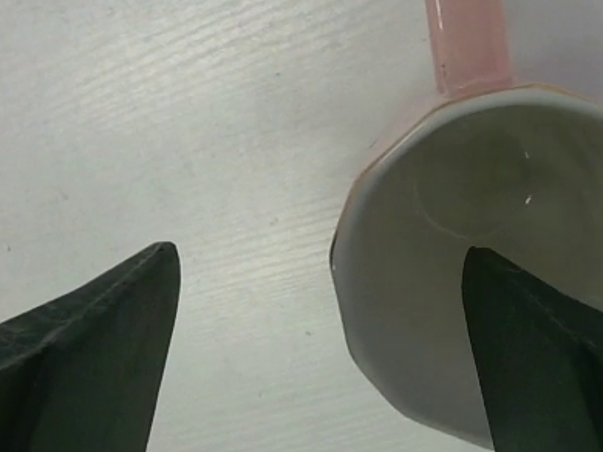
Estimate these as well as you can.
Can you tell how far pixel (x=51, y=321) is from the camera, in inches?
4
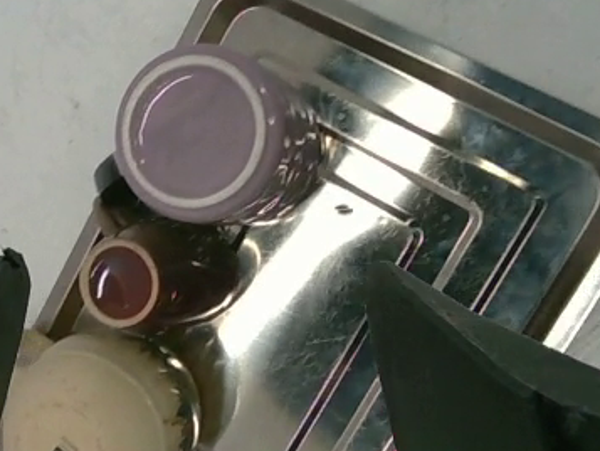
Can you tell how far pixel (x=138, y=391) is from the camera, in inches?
13
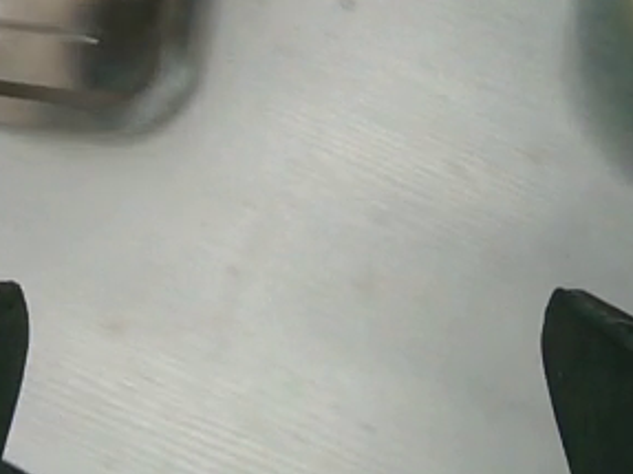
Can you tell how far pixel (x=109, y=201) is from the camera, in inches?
14
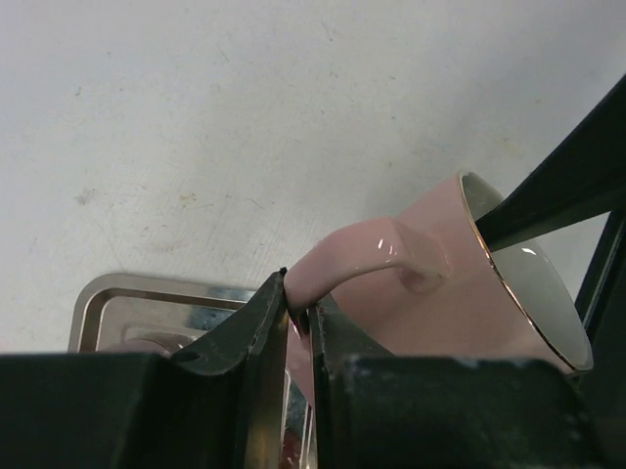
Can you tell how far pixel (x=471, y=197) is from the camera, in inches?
6
